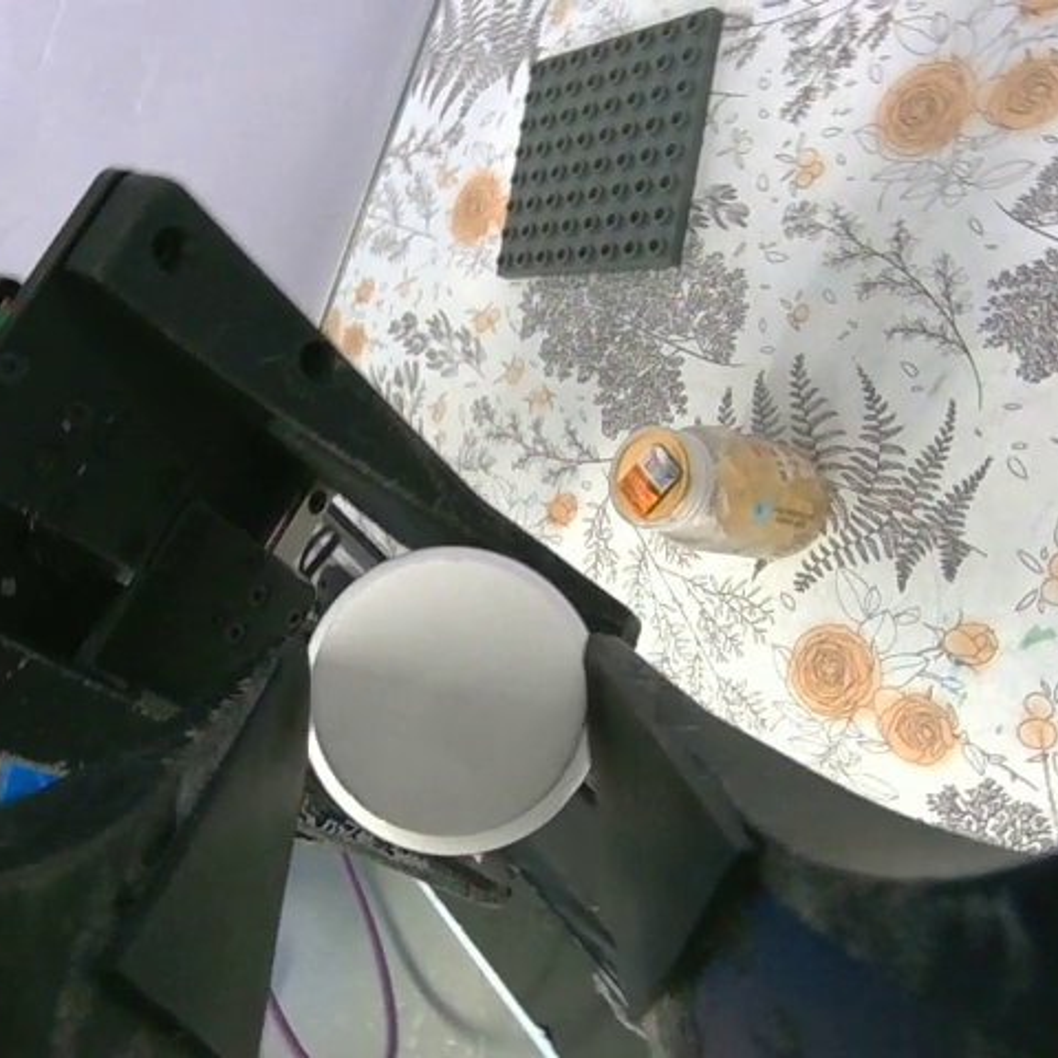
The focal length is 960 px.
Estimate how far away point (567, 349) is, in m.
0.53
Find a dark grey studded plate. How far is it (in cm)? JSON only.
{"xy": [613, 126], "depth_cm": 50.9}
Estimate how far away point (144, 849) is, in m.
0.07
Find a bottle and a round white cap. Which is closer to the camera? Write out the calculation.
Bottle: at (717, 486), depth: about 35.9 cm
Round white cap: at (450, 750), depth: about 13.4 cm
Compare the depths: 13.4 < 35.9
Answer: round white cap
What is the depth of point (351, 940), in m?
0.63
